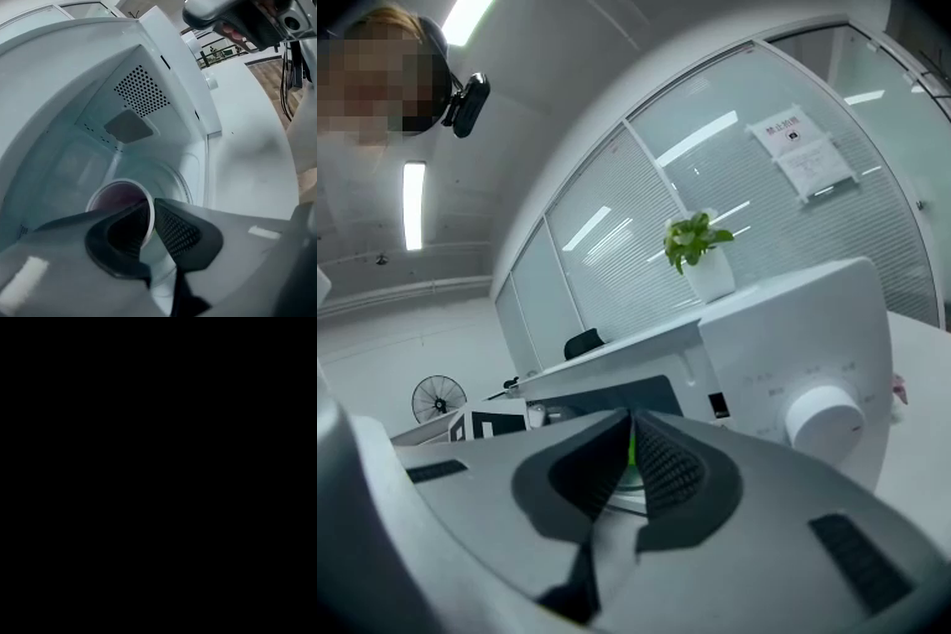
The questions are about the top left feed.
What's the range from the camera to the white cup at (112,197)? Use a full sentence. The estimated depth of the white cup at (112,197) from the camera is 0.124m.
At what distance from the camera does point (132,51) appear? Use a full sentence. In this image, the depth of point (132,51) is roughly 0.078m.
Farther one, point (207,156) or point (199,199)? Use a full sentence. Between point (207,156) and point (199,199), the greater distance from the camera belongs to point (207,156).
Need depth of point (244,135) from the camera. Use a full sentence. Seen from the camera, point (244,135) lies at a depth of 0.193m.
